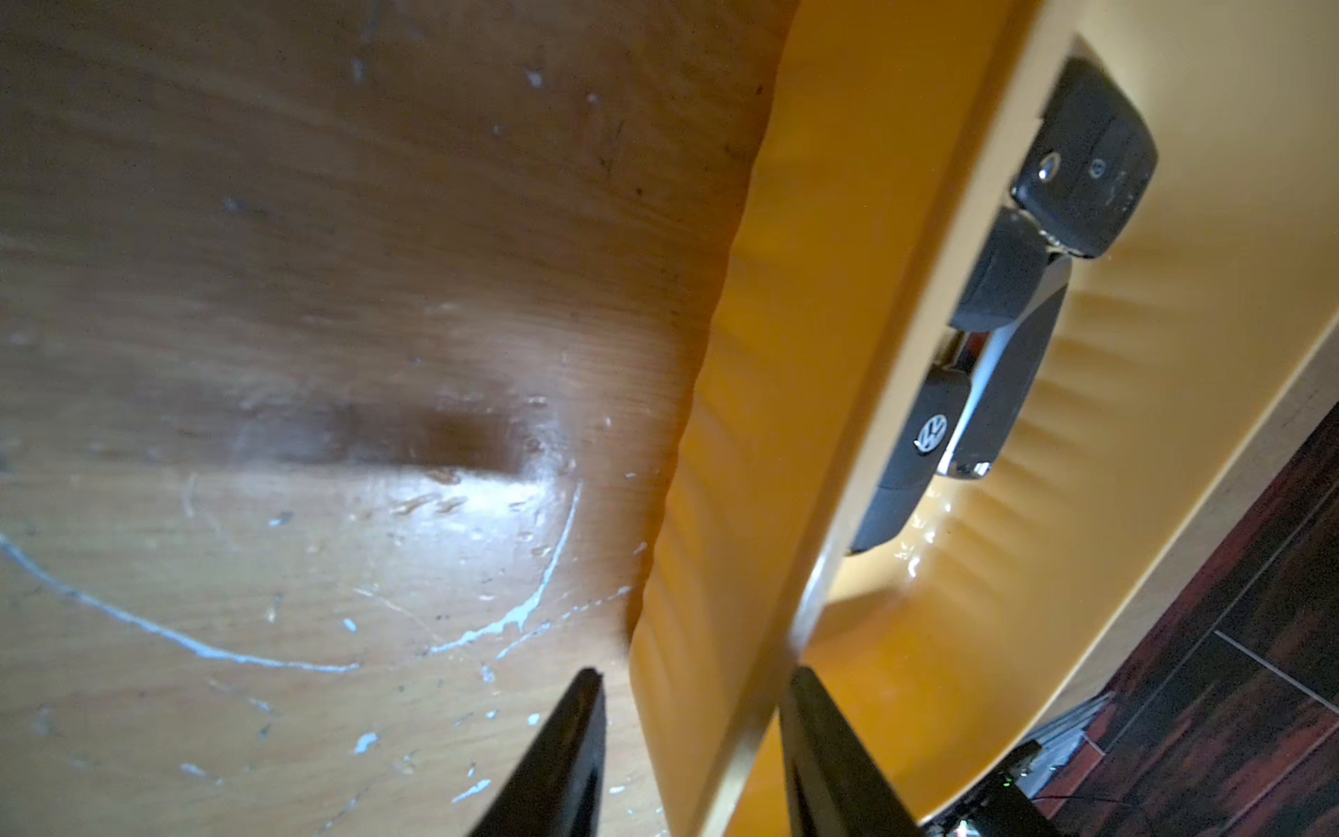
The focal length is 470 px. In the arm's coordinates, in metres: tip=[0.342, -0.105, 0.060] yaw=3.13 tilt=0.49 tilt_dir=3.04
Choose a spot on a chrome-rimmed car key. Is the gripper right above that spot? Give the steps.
Chrome-rimmed car key: pixel (1001, 356)
Where the gripper would land: (686, 689)
Offset right in the picture ≈ 0.128 m
Offset up in the picture ≈ 0.034 m
Picture right, in the arm's axes = (cos(yaw), sin(yaw)) = (cos(3.13), sin(3.13)) = (-1.000, 0.012)
Picture up, in the arm's axes = (-sin(yaw), cos(yaw)) = (-0.012, -1.000)
Move = offset right · picture right + offset up · picture up = 0.128 · (-1.000, 0.012) + 0.034 · (-0.012, -1.000) = (-0.128, -0.032) m
Target = tip + move = (0.342, -0.105) + (-0.128, -0.032) = (0.214, -0.137) m
Distance to move = √((-0.128)² + (-0.032)²) = 0.132 m
Lined up (within 0.02 m)? 0.132 ≥ 0.02, so no
